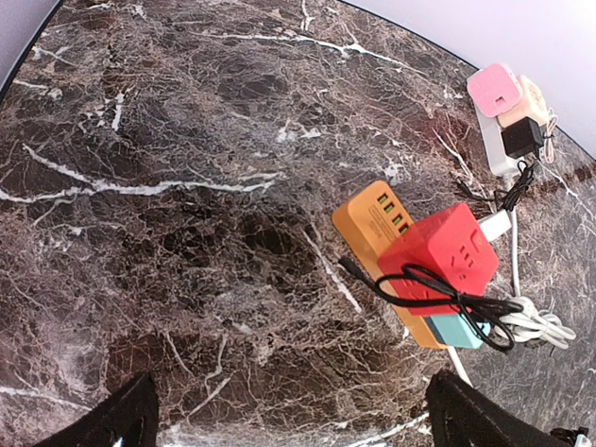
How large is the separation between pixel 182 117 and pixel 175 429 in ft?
0.83

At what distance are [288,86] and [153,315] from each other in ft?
0.78

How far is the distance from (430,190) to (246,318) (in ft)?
0.75

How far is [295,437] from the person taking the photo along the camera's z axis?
224 millimetres

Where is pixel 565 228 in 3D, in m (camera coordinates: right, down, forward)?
(0.460, 0.008, 0.426)

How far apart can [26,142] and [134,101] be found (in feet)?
0.35

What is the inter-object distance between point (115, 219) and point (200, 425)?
17.0 centimetres

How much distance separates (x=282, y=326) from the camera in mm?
245

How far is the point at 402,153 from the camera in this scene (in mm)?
326

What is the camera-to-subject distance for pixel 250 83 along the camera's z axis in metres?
0.29

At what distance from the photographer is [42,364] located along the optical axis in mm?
175

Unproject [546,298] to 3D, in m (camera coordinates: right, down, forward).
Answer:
(0.361, 0.107, 0.367)

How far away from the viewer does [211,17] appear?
0.29 metres

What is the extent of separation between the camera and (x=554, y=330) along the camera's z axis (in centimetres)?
31.6

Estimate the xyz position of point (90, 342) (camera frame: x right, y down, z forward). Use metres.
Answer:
(-0.153, 0.088, 0.194)

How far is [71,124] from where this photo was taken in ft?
0.73

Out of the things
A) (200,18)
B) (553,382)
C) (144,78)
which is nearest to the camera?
(144,78)

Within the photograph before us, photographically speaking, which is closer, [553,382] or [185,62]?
[185,62]

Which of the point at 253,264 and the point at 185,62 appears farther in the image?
the point at 185,62

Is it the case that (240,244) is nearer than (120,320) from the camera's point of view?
No

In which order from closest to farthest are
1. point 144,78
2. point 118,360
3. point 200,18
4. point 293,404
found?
point 118,360 → point 293,404 → point 144,78 → point 200,18

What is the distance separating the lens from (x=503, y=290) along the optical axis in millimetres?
335

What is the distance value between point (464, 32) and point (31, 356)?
65.2 centimetres
